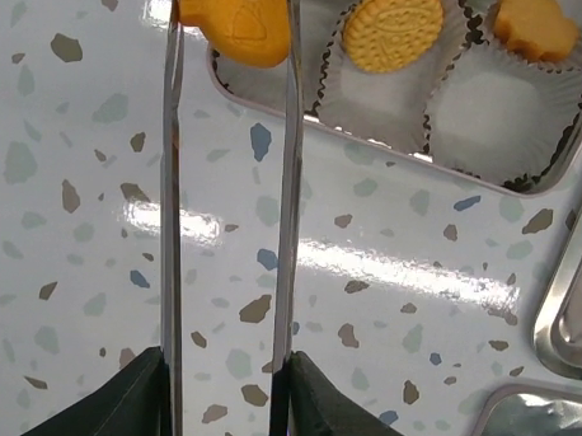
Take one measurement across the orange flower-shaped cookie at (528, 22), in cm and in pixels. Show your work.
Physical size ≈ 4.0 cm
Endpoints: (499, 8), (573, 45)
Size in the image = √((573 - 499)² + (45 - 8)²) = 83 px
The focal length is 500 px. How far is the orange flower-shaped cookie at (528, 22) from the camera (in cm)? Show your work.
Depth = focal length × physical size / size in the image = 500 × 4.0 / 83 = 24.1 cm
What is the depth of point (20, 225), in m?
0.32
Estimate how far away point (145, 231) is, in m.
0.32
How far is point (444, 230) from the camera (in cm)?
30.5
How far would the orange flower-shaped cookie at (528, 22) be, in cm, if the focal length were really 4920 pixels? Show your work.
Depth = focal length × physical size / size in the image = 4920 × 4.0 / 83 = 237.1 cm
